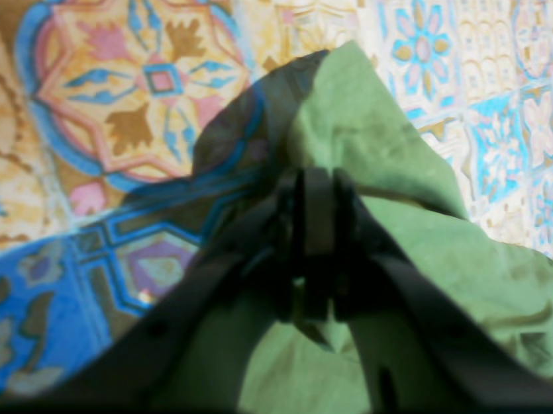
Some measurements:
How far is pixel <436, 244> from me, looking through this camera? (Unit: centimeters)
21.9 cm
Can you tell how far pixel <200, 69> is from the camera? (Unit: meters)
0.156 m
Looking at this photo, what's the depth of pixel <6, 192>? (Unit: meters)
0.124 m
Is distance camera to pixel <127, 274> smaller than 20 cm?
Yes
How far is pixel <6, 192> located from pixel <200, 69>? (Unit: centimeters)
8.2 cm
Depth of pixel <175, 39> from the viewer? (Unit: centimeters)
15.1 cm
